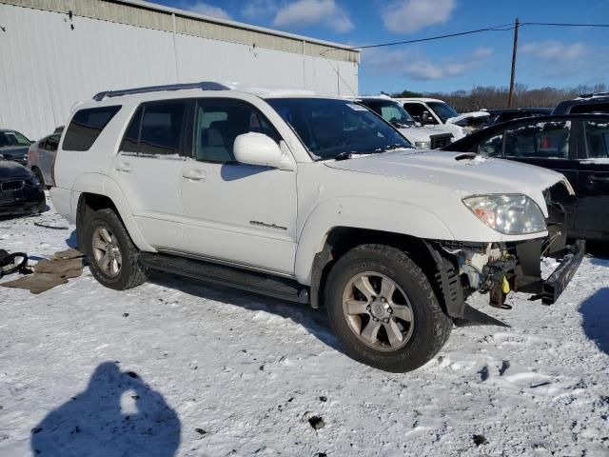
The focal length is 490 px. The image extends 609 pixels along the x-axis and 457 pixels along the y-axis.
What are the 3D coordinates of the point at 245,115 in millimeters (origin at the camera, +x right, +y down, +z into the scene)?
(-474, -900, 3924)

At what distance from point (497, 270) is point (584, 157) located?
10.5 feet

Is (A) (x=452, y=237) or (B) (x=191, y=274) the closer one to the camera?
(A) (x=452, y=237)

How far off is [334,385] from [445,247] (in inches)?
45.0

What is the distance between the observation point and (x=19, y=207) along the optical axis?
879 cm

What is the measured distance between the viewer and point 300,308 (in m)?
4.46

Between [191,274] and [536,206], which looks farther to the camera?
[191,274]

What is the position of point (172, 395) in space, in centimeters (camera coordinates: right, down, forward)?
(-84, 106, 312)

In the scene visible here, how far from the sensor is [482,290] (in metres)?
3.19

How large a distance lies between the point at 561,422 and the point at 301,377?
5.14 feet

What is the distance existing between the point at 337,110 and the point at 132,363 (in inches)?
103

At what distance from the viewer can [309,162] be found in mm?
3473

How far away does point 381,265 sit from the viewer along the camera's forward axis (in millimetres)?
3172

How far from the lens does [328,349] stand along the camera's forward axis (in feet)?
12.1

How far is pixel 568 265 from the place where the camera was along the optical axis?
3363 millimetres

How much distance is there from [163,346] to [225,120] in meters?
1.87

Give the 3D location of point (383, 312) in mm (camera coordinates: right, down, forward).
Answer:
(524, 562, 3285)

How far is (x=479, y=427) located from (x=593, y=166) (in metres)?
3.81

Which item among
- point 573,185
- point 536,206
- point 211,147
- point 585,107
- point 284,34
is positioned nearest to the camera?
point 536,206

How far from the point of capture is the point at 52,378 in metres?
3.37

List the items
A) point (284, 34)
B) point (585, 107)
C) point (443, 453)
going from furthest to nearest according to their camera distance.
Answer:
point (284, 34)
point (585, 107)
point (443, 453)

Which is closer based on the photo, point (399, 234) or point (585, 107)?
point (399, 234)

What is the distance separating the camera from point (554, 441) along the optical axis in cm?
260
